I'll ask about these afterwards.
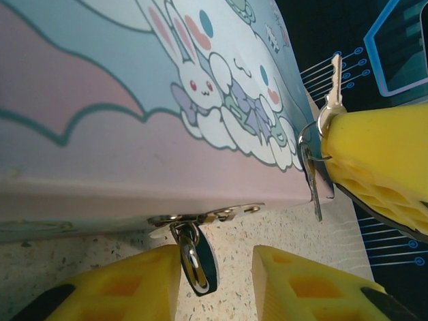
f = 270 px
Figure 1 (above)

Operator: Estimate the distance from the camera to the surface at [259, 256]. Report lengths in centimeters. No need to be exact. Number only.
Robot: 8
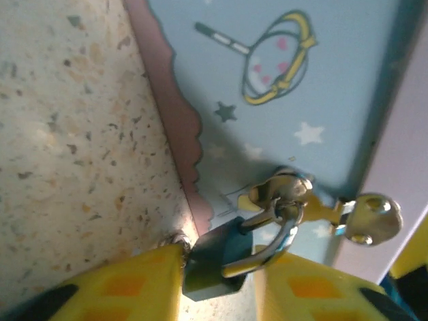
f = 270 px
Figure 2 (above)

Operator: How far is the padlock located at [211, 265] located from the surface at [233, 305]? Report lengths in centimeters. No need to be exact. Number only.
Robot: 17
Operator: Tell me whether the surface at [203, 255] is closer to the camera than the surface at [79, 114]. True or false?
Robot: False.
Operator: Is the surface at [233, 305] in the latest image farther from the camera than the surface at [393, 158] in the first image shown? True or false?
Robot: True.
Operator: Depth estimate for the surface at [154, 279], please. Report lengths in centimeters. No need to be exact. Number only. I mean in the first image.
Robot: 7
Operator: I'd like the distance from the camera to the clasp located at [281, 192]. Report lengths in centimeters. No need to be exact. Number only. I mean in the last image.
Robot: 8
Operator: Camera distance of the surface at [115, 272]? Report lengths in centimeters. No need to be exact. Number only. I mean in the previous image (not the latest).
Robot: 7
